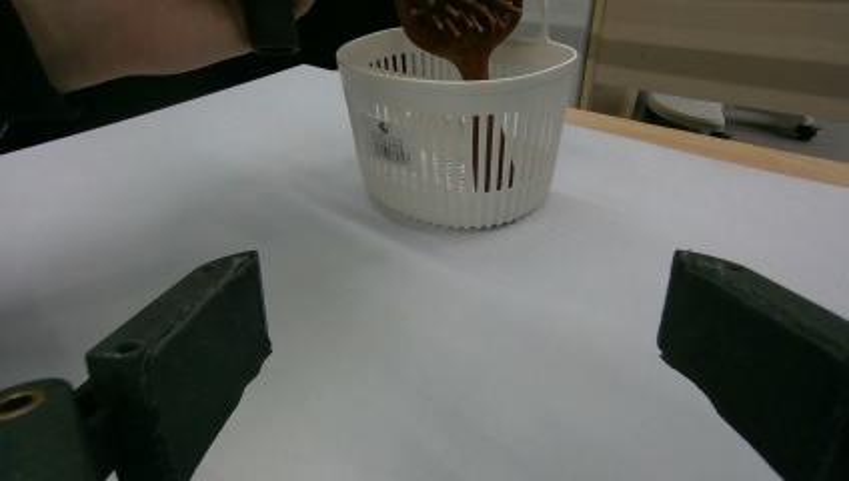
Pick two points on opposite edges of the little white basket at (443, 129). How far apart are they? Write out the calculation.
Actual size ≈ 13.5 cm
Opposite edges: (354, 131), (562, 123)
Apparent size = √((562 - 354)² + (131 - 123)²) = 208 px
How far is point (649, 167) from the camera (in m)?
0.353
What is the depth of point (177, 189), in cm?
36.5
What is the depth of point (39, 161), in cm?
42.5
